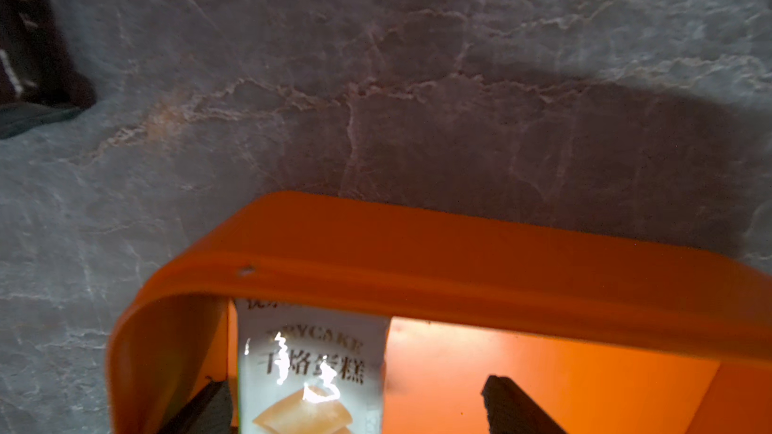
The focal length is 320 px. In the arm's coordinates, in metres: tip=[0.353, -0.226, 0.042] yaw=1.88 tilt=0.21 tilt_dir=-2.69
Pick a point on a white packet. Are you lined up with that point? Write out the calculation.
White packet: at (310, 353)
Where the gripper would land: (359, 395)
Error right in the image ≈ -0.013 m
Error up in the image ≈ 0.017 m
Image right, in the arm's axes = (cos(yaw), sin(yaw)) = (cos(1.88), sin(1.88)) = (-0.304, 0.953)
Image up, in the arm's axes = (-sin(yaw), cos(yaw)) = (-0.953, -0.304)
Move = error right × image right + error up × image up = -0.013 × (-0.304, 0.953) + 0.017 × (-0.953, -0.304) = (-0.012, -0.018) m
New position = tip + move = (0.353, -0.226) + (-0.012, -0.018) = (0.341, -0.244) m
Length of the move = √((-0.012)² + (-0.018)²) = 0.022 m
Lined up (within 0.02 m)? 0.022 ≥ 0.02, so no
